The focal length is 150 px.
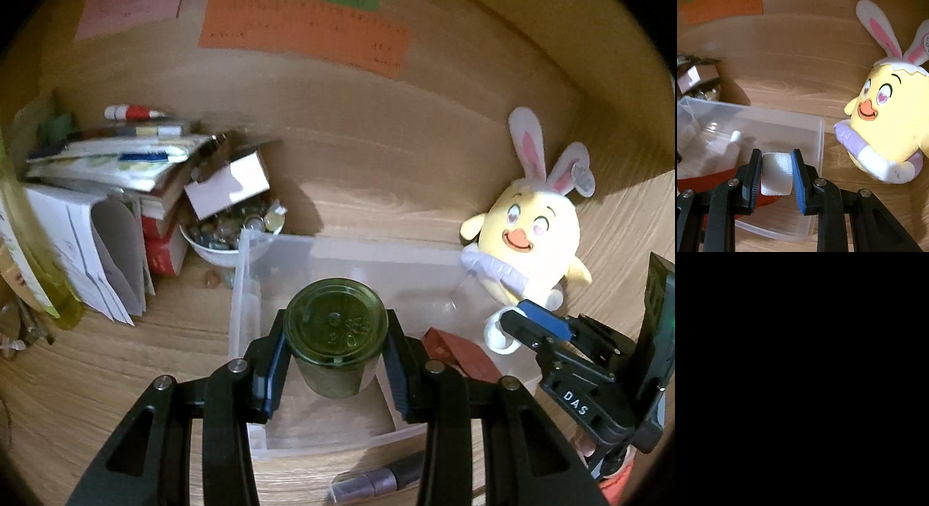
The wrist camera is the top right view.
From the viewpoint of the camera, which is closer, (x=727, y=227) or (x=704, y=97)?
(x=727, y=227)

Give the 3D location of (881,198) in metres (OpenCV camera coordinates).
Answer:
(0.133, 0.117, 0.198)

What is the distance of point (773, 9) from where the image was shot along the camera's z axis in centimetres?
20.3

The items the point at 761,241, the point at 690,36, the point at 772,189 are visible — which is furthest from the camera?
the point at 690,36

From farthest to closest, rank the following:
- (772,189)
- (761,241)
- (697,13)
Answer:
(697,13), (761,241), (772,189)

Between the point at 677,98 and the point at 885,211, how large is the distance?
1.299ft

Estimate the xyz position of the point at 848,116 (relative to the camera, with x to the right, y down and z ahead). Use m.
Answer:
(0.105, -0.020, 0.328)

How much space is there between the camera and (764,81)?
0.301 meters

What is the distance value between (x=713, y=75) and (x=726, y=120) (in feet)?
0.431

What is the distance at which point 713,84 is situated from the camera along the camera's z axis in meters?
0.284

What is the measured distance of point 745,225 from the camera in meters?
0.096

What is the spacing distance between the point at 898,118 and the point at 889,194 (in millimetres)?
136

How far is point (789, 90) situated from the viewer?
30.9 cm

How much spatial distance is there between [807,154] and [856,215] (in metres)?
0.185

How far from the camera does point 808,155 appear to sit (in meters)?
0.246

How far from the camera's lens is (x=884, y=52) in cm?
22.7

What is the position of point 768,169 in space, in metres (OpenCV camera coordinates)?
(-0.025, 0.034, 0.110)

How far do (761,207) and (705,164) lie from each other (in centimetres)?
11.9

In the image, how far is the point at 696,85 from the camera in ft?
0.810

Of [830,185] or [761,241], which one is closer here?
[830,185]

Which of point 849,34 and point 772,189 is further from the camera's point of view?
point 849,34

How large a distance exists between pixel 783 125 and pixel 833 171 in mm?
112

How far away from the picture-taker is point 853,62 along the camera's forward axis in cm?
25.5
